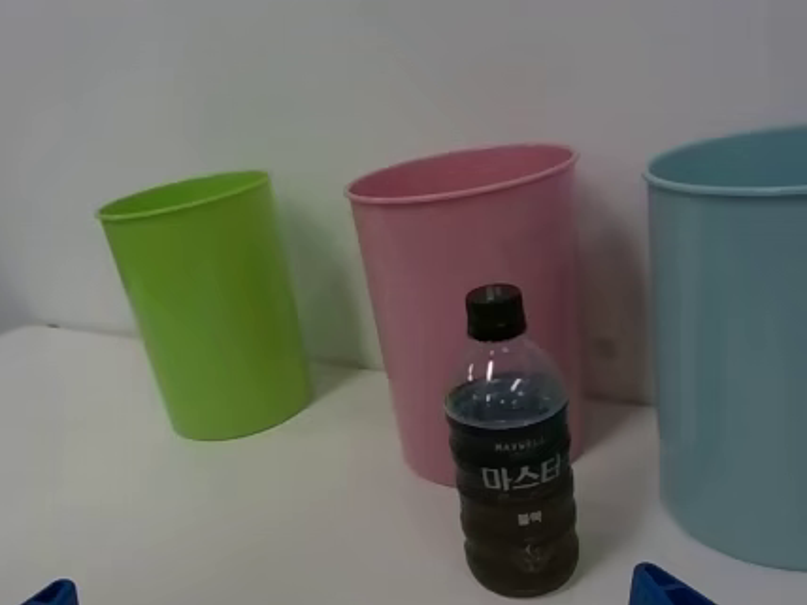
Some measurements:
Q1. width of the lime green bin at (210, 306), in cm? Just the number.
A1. 14.8

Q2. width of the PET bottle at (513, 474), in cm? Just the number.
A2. 6.6

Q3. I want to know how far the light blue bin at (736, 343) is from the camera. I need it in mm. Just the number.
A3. 381

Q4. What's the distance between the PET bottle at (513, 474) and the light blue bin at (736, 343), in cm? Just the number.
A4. 13.3

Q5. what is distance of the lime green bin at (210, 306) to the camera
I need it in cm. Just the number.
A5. 64.5

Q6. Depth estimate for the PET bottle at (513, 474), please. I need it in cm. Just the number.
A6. 39.9

